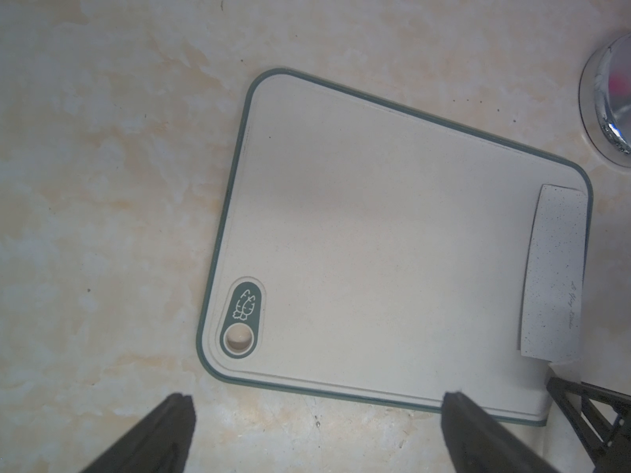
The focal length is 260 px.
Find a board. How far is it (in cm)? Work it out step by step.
Pixel: (371, 245)
Opposite edges: (376, 402), (434, 116)
Apparent size = √((434 - 376)² + (402 - 116)²) = 292 px
Real size ≈ 28.4 cm
Distance = focal length × real size / apparent size = 260 × 28.4 / 292 = 25.3 cm
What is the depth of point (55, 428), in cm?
22.0
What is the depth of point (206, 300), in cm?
24.1
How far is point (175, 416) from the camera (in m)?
0.08
